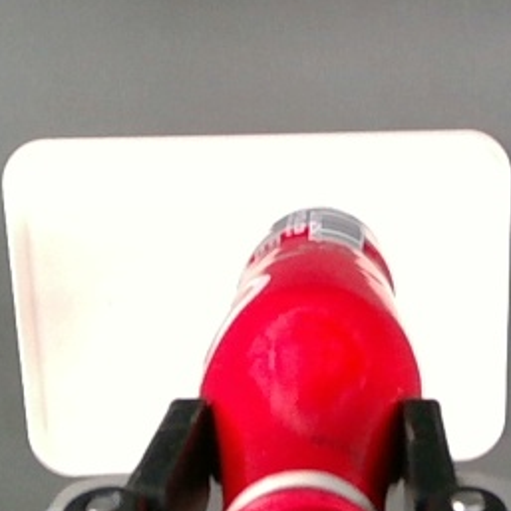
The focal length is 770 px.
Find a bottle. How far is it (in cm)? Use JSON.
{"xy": [309, 378], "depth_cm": 13.5}
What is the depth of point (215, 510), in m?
0.30
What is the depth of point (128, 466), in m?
0.60
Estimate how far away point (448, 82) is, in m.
0.57
